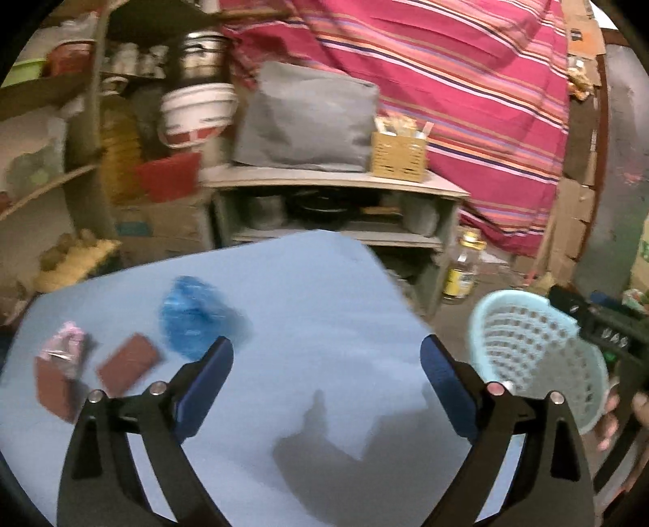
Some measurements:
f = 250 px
Say the depth of the spot at (319, 96).
=> Approximately 61.0 cm.
Say the depth of the spot at (488, 240).
=> Approximately 118.1 cm.
Say the depth of the spot at (140, 351).
=> Approximately 21.1 cm.
Say the depth of the spot at (127, 221).
=> Approximately 58.5 cm.
